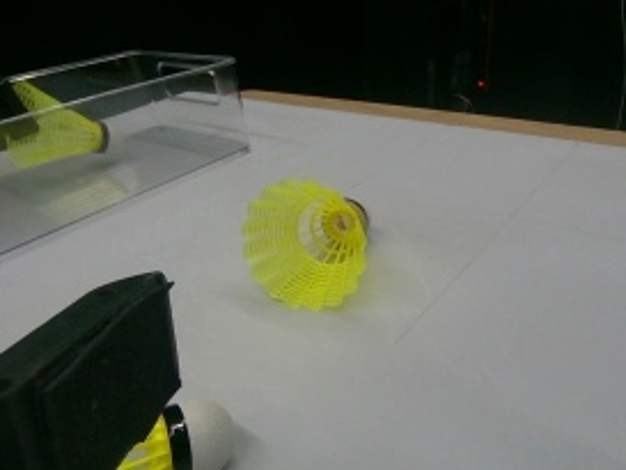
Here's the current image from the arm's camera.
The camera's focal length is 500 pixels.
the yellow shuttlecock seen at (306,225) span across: 5.9 cm
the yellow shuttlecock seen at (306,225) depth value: 25.1 cm
